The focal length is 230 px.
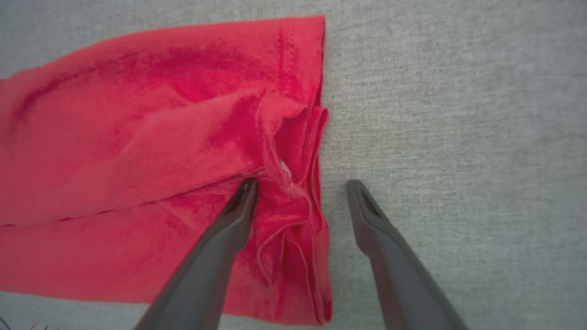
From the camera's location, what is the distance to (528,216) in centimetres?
8.5

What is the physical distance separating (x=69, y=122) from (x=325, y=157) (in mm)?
141

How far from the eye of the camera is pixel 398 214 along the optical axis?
0.312 feet

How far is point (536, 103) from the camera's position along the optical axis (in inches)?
3.25

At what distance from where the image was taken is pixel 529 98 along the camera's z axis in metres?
0.08

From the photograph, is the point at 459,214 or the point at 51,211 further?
the point at 51,211

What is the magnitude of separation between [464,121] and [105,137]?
17.1cm

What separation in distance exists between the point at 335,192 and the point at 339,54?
0.195 feet

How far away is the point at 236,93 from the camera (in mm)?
101

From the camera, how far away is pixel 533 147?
8.4 centimetres

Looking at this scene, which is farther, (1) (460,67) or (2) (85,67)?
(2) (85,67)

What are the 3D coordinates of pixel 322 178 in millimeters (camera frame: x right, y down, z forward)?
(14, 6, 101)

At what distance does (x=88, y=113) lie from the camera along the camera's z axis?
0.12 m

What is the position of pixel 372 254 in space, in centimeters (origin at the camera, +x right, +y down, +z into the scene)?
(2.7, 3.1, 7.7)

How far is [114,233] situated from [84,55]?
0.314 feet

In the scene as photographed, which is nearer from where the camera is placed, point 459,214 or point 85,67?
point 459,214

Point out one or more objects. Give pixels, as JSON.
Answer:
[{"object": "garment", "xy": [137, 137]}]

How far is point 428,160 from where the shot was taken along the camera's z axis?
9.1 centimetres
